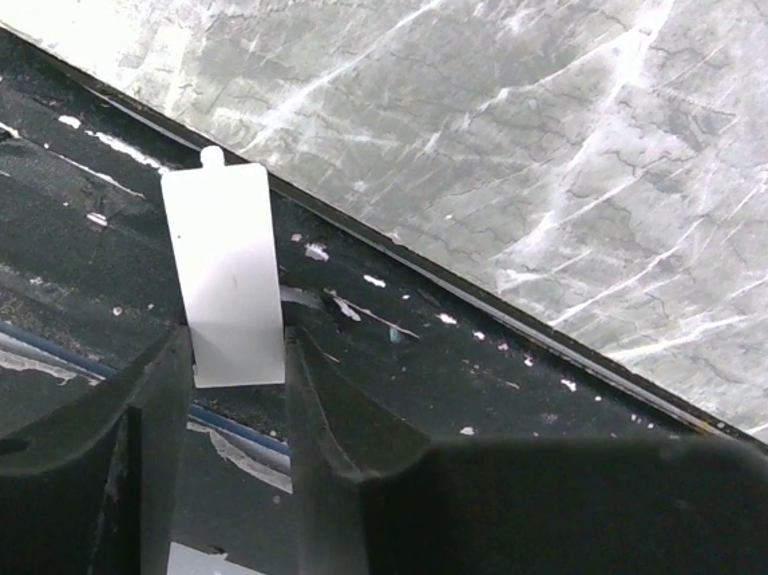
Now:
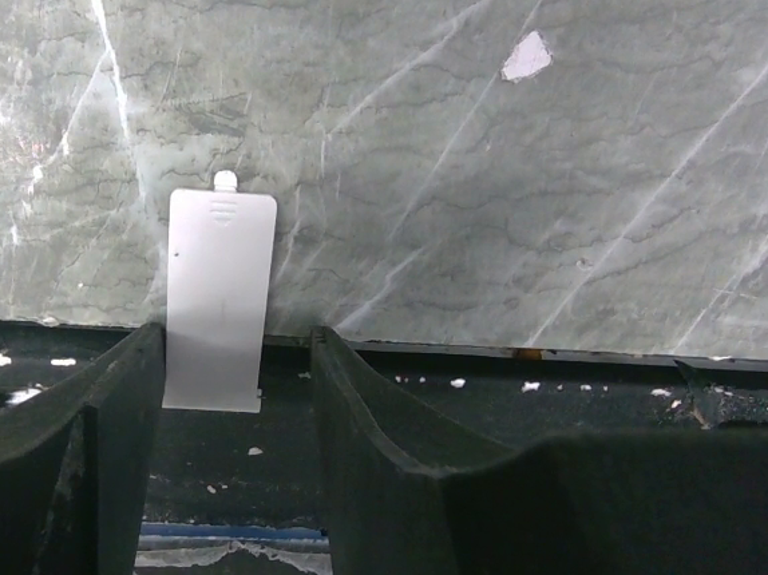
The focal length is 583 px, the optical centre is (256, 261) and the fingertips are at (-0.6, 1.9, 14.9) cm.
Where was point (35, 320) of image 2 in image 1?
[379, 230]
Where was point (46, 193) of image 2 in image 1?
[493, 117]
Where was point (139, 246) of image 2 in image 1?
[530, 207]
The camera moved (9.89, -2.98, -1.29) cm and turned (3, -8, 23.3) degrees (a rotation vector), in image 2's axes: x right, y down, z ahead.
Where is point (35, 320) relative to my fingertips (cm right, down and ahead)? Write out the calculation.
Match in image 1: (379, 230)
Lens distortion: small
Without the rotation = (379, 230) rotated by (-3, 8, -23.3) degrees = (447, 195)
Parallax in x = 447 - 35 = 412 px
Pixels from centre = 447 - 256 = 191 px
Depth = (focal length · move right - pixels from centre · move ahead) / parallax = (583 · 9.89 - 191 · (-1.29)) / 412 = (5765.87 - (-246.39)) / 412 = 6012.26 / 412 = 14.6 cm
Right of the camera = (x - centre x) · depth / focal length = (35 - 256) · 14.6 / 583 = -5.5 cm
Down from the camera = (y - centre y) · depth / focal length = (320 - 261) · 14.6 / 583 = 1.5 cm
Offset = (right, down, depth) - fingertips = (-5.5, 1.5, 14.6) - (-0.6, 1.9, 14.9) = (-4.9, -0.4, -0.3) cm
Between the fingers? maybe
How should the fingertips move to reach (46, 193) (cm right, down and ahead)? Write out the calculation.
Match in image 1: (493, 117)
Lens distortion: small
Without the rotation = (493, 117) rotated by (-3, 8, -23.3) degrees = (511, 39)
Parallax in x = 511 - 46 = 465 px
Pixels from centre = 511 - 256 = 255 px
Depth = (focal length · move right - pixels from centre · move ahead) / parallax = (583 · 9.89 - 255 · (-1.29)) / 465 = (5765.87 - (-328.95)) / 465 = 6094.82 / 465 = 13.1 cm
Right of the camera = (x - centre x) · depth / focal length = (46 - 256) · 13.1 / 583 = -4.7 cm
Down from the camera = (y - centre y) · depth / focal length = (193 - 261) · 13.1 / 583 = -1.5 cm
Offset = (right, down, depth) - fingertips = (-4.7, -1.5, 13.1) - (-0.6, 1.9, 14.9) = (-4.1, -3.4, -1.8) cm
Between the fingers? no
